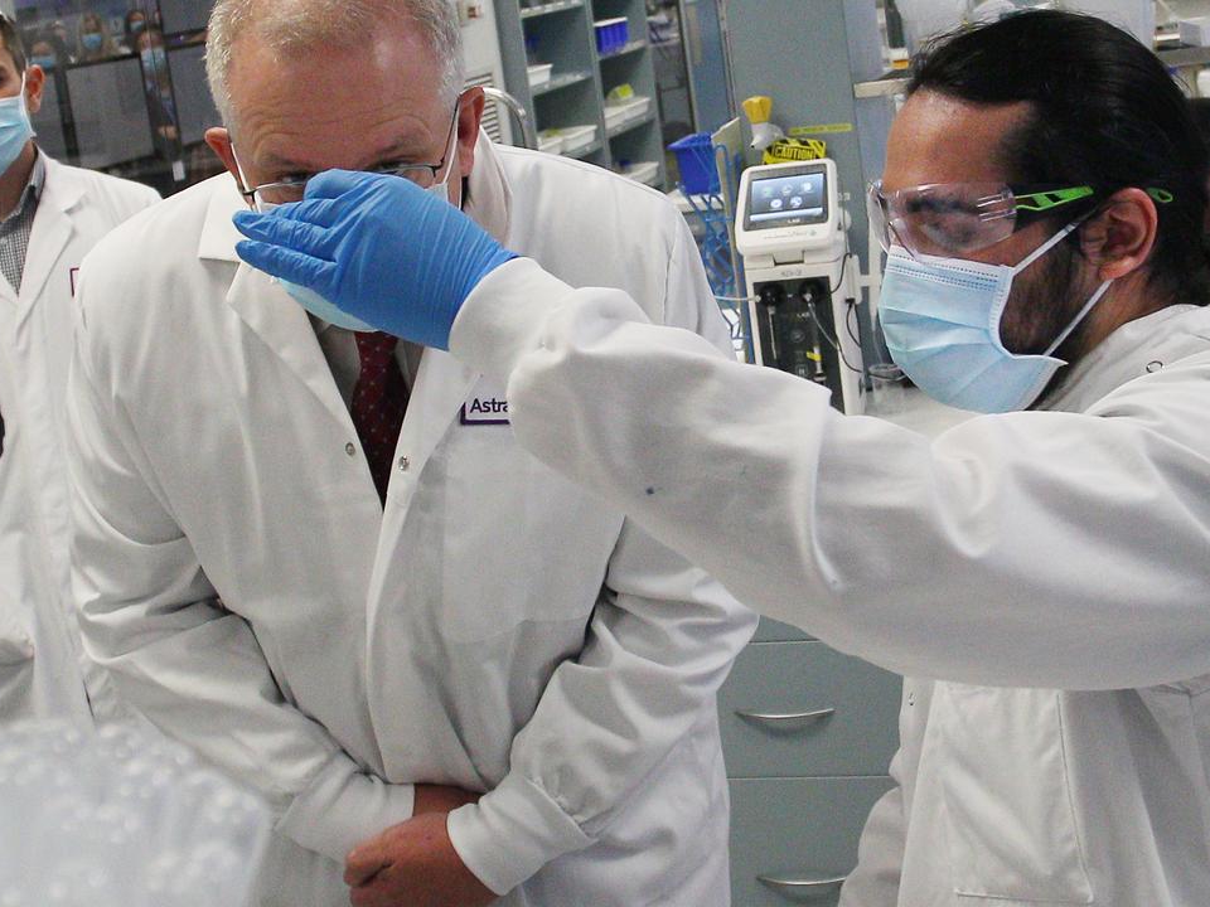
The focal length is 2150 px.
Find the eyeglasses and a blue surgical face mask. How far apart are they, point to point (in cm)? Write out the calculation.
Eyeglasses: pixel (300, 184), depth: about 146.3 cm
Blue surgical face mask: pixel (966, 329), depth: about 148.3 cm
Difference across the image: about 46.7 cm
Depth difference = 148.3 - 146.3 = 2.0 cm
Straight-line distance = sqrt(difference across the image^2 + depth difference^2) = sqrt(46.7^2 + 2.0^2) = 46.7 cm
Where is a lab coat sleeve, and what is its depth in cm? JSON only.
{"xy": [928, 512], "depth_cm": 114.1}
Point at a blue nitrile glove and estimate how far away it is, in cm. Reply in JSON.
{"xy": [374, 251], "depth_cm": 126.7}
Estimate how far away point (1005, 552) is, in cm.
114.3
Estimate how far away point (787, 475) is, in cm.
114.0
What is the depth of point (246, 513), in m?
1.609
